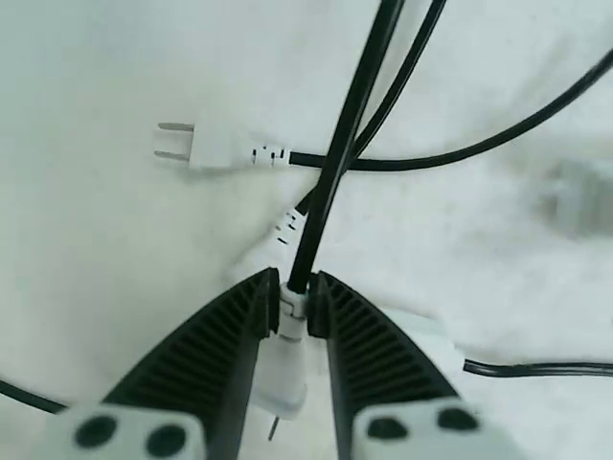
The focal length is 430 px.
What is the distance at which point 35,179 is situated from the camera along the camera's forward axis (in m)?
0.196

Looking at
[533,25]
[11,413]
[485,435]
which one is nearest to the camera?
[485,435]

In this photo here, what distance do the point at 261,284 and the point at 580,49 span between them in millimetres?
152

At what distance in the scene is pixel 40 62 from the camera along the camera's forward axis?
0.186 m

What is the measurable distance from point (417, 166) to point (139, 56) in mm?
125

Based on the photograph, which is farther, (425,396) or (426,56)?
(426,56)

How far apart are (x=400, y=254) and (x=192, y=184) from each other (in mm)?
96

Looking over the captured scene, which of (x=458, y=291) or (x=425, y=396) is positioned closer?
(x=425, y=396)

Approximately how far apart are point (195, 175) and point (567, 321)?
173 mm

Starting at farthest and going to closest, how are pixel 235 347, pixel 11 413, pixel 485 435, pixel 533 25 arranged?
pixel 11 413 → pixel 533 25 → pixel 235 347 → pixel 485 435

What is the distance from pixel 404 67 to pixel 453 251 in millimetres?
79

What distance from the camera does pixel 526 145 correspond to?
0.575ft

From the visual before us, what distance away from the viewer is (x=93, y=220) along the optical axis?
0.648 ft

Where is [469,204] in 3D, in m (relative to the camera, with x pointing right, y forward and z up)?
(0.065, 0.181, 0.011)

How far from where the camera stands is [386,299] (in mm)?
192

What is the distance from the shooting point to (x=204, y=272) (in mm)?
197

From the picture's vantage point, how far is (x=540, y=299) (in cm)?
18.6

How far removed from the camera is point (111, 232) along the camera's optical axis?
0.198 metres

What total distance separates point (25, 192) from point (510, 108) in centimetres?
21.4

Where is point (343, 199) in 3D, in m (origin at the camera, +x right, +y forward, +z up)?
(0.012, 0.185, 0.013)

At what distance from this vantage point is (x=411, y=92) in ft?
0.574

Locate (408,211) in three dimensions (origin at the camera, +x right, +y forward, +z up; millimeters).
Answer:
(40, 184, 8)

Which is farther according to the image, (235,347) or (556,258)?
(556,258)
